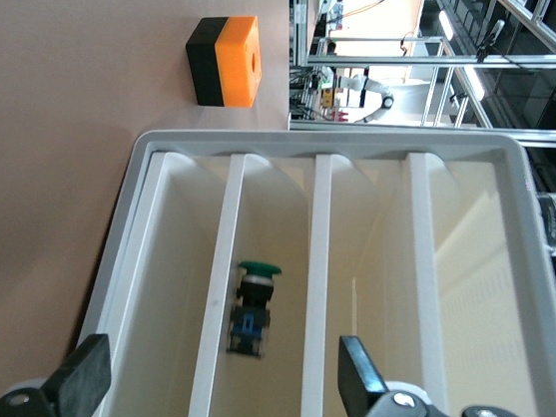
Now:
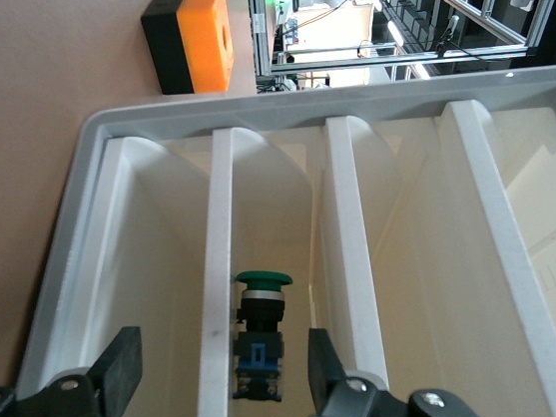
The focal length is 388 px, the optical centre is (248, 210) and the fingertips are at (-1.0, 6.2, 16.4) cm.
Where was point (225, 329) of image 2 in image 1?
[222, 301]
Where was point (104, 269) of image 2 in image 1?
[144, 249]
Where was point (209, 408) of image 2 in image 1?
[205, 356]
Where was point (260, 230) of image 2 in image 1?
[265, 228]
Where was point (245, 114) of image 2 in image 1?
[256, 144]
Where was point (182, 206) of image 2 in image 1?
[205, 204]
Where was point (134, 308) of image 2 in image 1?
[163, 279]
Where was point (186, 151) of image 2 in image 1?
[211, 164]
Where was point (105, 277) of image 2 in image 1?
[145, 255]
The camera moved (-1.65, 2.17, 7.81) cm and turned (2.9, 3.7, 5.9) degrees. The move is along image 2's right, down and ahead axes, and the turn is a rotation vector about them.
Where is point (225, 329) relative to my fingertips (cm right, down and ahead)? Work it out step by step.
Match in image 1: (222, 301)
Lens distortion: small
Corrected for the turn = (222, 301) rotated by (-2.9, -3.7, -5.9) degrees = (207, 326)
Disparity in x = 207 - 225 = -18 px
Pixels from centre = 207 - 248 = -41 px
Depth = (focal length * move right - pixels from centre * move ahead) / disparity = (388 * (-1.65) - (-41) * 7.81) / (-18) = (-640.2 - (-320.21)) / (-18) = -319.99 / (-18) = 17.8 cm
Right of the camera = (x - centre x) * depth / focal length = (225 - 248) * 17.8 / 388 = -1.1 cm
Down from the camera = (y - centre y) * depth / focal length = (329 - 210) * 17.8 / 388 = 5.5 cm
Offset = (right, down, depth) - fingertips = (-1.1, 5.5, 17.8) - (-1.0, 6.2, 16.4) = (-0.1, -0.7, 1.4) cm
If I closed now, would that point be between the fingertips? maybe
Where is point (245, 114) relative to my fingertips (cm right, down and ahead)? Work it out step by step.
Match in image 1: (256, 144)
Lens distortion: small
Corrected for the turn = (256, 144) rotated by (-2.9, -3.7, -5.9) degrees = (225, 165)
Disparity in y = 165 - 114 = 51 px
Pixels from centre = 165 - 210 = -45 px
Depth = (focal length * move down - pixels from centre * move ahead) / disparity = (388 * 2.17 - (-45) * 7.81) / 51 = (841.96 - (-351.45)) / 51 = 1193.41 / 51 = 23.4 cm
Right of the camera = (x - centre x) * depth / focal length = (245 - 248) * 23.4 / 388 = -0.2 cm
Down from the camera = (y - centre y) * depth / focal length = (114 - 210) * 23.4 / 388 = -5.8 cm
Offset = (right, down, depth) - fingertips = (-0.2, -5.8, 23.4) - (-1.0, 6.2, 16.4) = (0.8, -12.0, 7.0) cm
If I closed now, would that point be between the fingertips? no
